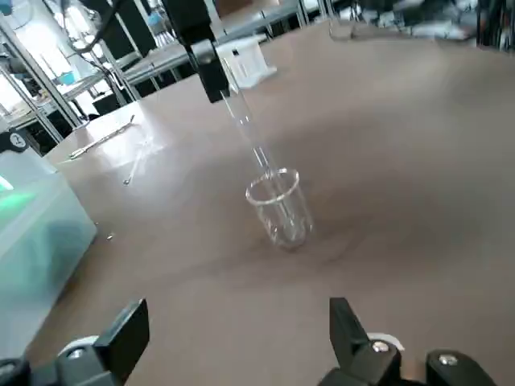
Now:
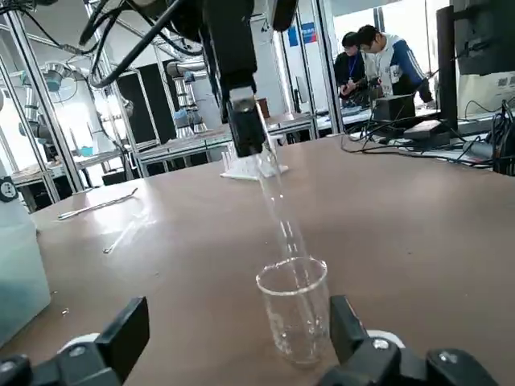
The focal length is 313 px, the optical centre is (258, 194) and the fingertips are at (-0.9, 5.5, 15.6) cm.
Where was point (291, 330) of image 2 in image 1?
[278, 227]
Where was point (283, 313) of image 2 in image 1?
[270, 215]
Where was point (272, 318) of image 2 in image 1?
[263, 220]
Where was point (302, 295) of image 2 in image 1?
[279, 202]
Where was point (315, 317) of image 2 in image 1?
[289, 217]
